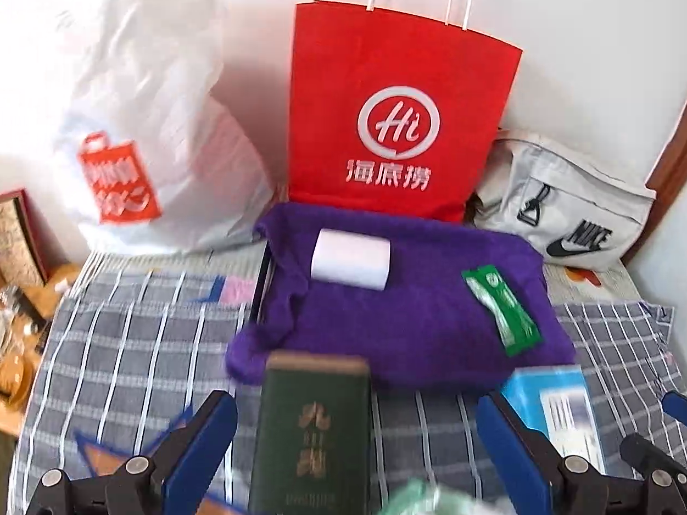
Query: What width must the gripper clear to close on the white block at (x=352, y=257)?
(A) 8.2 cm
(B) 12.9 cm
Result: A
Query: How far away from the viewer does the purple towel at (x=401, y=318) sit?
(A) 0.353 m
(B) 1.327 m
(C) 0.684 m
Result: A
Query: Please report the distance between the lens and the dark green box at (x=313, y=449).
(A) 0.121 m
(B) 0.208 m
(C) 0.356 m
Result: B
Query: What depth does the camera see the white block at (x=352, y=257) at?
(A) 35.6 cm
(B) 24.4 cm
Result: A
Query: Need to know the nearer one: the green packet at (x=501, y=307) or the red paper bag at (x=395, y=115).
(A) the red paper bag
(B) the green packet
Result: A
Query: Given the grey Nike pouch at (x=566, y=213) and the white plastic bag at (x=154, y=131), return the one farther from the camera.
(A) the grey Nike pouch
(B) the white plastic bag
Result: A
